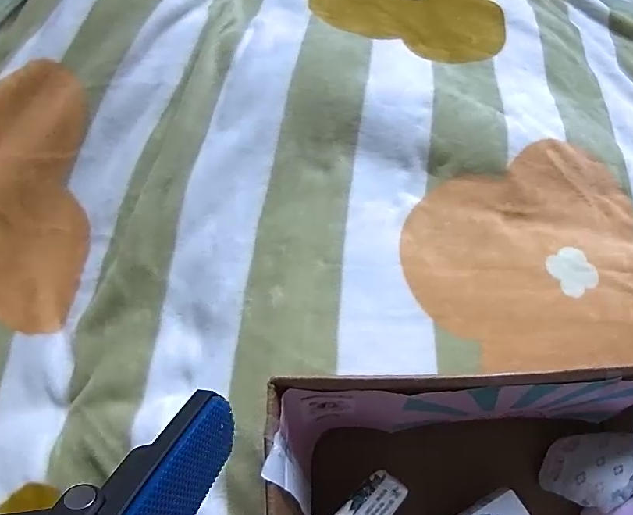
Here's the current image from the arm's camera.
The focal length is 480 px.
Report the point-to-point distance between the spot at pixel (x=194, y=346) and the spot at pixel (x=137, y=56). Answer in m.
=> 0.27 meters.
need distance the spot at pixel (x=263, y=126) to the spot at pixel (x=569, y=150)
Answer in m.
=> 0.25 meters.
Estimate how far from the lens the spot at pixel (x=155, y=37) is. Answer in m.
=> 0.40 meters.
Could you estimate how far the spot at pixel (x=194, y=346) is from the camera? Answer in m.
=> 0.29 meters.
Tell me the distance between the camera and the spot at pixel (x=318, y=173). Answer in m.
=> 0.34 meters.
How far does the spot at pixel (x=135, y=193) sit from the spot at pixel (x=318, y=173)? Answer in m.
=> 0.14 meters.
